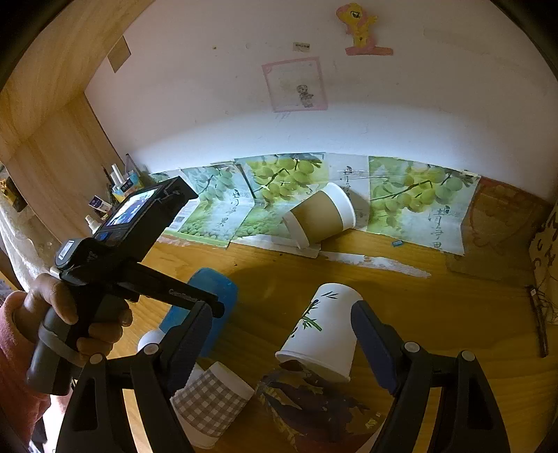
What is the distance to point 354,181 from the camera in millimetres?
279

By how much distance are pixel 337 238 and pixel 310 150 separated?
5.04 inches

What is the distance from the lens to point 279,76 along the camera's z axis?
0.197 m

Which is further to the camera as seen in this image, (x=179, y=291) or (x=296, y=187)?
(x=296, y=187)

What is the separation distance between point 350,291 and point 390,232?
0.456 feet

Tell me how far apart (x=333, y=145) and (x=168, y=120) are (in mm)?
295

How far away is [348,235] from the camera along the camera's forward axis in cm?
29.9

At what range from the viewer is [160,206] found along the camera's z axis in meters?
0.142

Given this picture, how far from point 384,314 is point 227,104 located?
0.339m

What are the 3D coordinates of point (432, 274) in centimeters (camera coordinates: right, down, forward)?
(18.9, 3.8, 22.4)

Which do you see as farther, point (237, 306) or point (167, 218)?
point (237, 306)

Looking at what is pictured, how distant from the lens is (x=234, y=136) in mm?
294

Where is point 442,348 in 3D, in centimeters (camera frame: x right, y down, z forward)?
(17.3, 11.4, 16.6)

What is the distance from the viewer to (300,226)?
0.263m

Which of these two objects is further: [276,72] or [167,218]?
[276,72]

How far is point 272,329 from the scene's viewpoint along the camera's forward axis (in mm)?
241

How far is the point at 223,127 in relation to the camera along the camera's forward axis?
28.7cm
